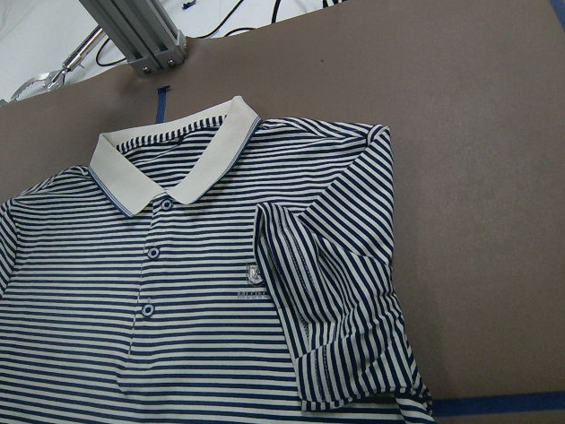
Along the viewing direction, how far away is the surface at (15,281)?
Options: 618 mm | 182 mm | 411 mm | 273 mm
411 mm
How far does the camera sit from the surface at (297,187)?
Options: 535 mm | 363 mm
363 mm
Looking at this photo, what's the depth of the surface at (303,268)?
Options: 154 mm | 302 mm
302 mm
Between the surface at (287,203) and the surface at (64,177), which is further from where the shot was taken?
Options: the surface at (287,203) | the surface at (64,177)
the surface at (64,177)
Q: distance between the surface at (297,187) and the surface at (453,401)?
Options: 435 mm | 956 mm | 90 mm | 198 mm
198 mm
